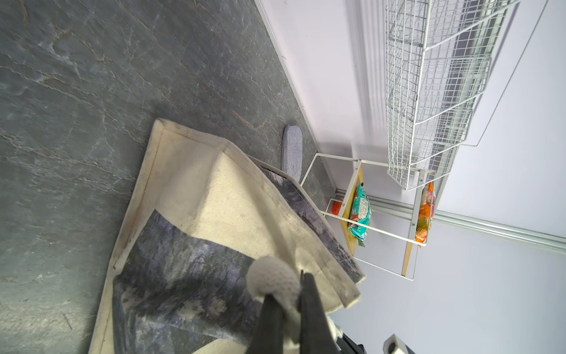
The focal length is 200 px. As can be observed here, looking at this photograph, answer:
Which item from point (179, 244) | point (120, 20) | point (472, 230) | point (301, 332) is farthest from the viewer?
point (472, 230)

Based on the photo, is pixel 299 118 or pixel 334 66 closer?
pixel 334 66

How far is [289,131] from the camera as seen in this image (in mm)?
526

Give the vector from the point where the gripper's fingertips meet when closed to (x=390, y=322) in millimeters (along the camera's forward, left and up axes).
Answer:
(630, -380, -456)

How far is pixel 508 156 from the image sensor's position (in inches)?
18.27

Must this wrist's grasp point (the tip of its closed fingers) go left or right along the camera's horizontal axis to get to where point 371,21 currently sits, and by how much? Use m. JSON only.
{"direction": "right", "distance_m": 0.166}

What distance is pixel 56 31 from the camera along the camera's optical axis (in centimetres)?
20.0

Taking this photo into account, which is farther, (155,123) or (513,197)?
(513,197)

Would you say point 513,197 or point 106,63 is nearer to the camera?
point 106,63

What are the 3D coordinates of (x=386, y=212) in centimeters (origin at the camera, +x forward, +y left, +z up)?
(88.5, -44.8, -16.0)

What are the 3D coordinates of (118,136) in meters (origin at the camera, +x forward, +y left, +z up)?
(0.252, 0.214, 0.045)

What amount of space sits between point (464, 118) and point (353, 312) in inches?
28.67

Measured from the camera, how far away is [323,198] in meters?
0.857

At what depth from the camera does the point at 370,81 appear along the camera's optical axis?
48.5 cm

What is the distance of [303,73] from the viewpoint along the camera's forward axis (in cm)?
54.1

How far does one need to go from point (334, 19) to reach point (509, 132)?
428 mm

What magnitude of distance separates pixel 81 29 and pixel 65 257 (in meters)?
0.237

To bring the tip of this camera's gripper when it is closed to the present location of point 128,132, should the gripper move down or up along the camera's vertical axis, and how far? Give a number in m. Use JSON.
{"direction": "up", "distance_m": 0.102}

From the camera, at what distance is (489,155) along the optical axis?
0.483 meters

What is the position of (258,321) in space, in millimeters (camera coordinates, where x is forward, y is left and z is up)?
(68, 9, -47)

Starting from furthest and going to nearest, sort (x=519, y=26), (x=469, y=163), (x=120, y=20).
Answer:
(x=469, y=163) > (x=519, y=26) > (x=120, y=20)

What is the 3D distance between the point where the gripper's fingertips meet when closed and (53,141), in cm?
28.2

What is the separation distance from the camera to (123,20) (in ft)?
0.790

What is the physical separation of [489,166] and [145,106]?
76.1 centimetres

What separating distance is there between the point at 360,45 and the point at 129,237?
528 mm

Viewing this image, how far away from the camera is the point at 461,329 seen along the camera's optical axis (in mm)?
645

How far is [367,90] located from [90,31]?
1.688 feet
